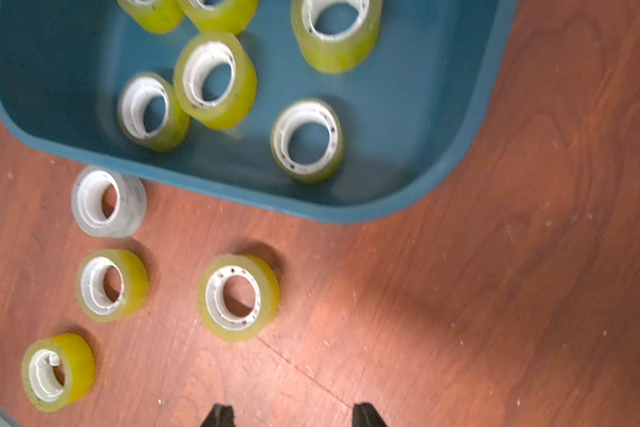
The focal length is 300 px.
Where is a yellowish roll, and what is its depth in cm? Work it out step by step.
Position in the image: (64, 350)
Edges: (22, 383), (94, 362)
Span in pixels = sqrt((94 - 22)^2 + (383 - 362)^2) = 75 px
Actual span: about 5.2 cm
Distance from the camera = focal length * actual span / span in pixels = 300 * 5.2 / 75 = 20.8 cm
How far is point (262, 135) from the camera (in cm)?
18.8
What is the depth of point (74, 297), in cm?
23.1
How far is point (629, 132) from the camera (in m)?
0.146
